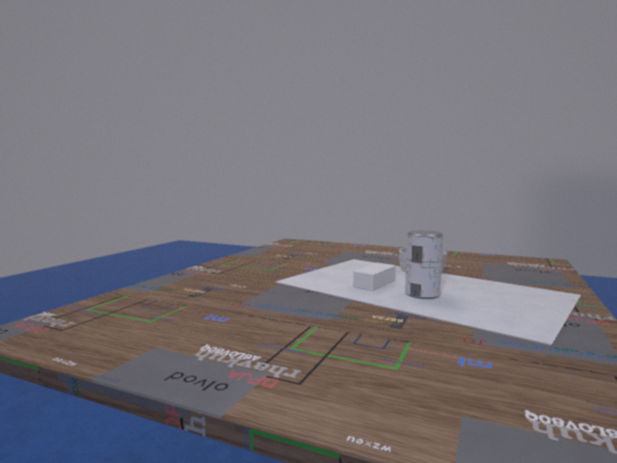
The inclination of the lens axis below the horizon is 8 degrees.
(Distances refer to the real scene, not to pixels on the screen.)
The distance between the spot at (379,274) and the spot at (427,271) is 0.11 meters.
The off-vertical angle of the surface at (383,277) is 1 degree.
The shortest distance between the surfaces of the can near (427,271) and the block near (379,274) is 0.05 meters.
